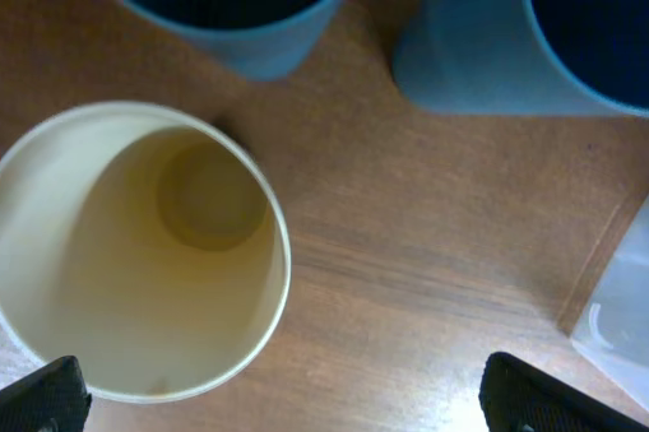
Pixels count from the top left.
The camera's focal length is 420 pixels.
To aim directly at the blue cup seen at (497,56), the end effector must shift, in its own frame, up.
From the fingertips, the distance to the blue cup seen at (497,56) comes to 12.1 cm.
